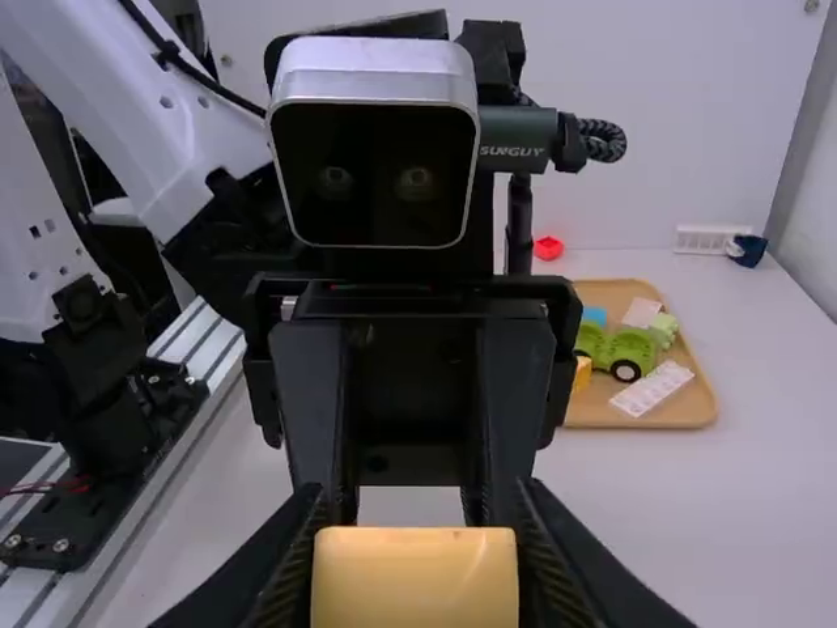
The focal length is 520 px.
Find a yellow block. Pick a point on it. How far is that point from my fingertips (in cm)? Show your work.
Where the fingertips would meet: pixel (423, 508), depth: about 9.5 cm
Yellow block: pixel (379, 576), depth: about 7.8 cm
Ahead = object depth - fingertip depth = 7.8 - 9.5 = -1.7 cm
Right of the fingertips: about -0.7 cm
Down from the fingertips: about 0.4 cm
Straight-line distance = sqrt(ahead^2 + right^2 + down^2) = sqrt((-1.7)^2 + (-0.7)^2 + 0.4^2) = 1.9 cm
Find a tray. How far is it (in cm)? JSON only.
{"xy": [693, 408], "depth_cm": 48.9}
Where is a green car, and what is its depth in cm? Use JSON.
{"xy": [625, 353], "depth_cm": 52.6}
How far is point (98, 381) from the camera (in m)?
0.362
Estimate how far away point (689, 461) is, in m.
0.443
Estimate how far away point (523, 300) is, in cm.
15.6
